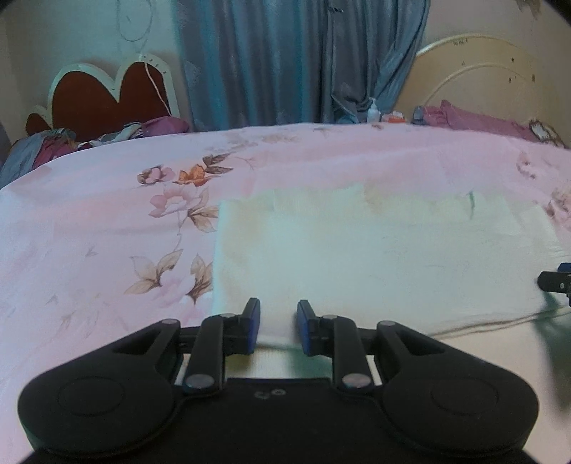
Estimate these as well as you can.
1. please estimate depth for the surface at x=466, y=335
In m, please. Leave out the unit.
0.149
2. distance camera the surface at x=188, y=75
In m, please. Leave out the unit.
1.170
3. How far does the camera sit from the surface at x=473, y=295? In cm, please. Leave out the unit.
17.1
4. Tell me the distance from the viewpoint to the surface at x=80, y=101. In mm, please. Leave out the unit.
1176
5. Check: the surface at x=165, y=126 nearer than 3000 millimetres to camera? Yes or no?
yes
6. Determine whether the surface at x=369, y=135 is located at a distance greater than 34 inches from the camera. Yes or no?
no
